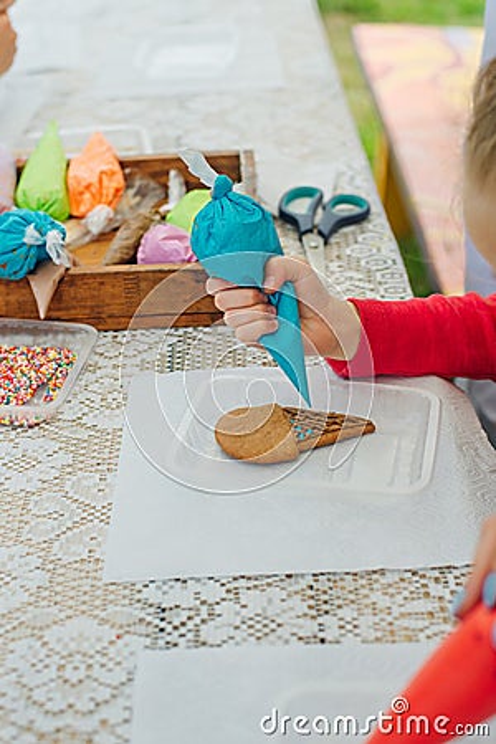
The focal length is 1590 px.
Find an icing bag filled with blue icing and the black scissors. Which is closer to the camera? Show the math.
Icing bag filled with blue icing: at (243, 260), depth ~ 102.4 cm
Black scissors: at (328, 220), depth ~ 132.5 cm
Depths: 102.4 < 132.5
Answer: icing bag filled with blue icing
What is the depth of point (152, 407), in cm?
109.5
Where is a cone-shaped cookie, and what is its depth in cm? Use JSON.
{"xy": [283, 432], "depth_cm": 106.1}
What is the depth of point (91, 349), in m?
1.175
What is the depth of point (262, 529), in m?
0.988
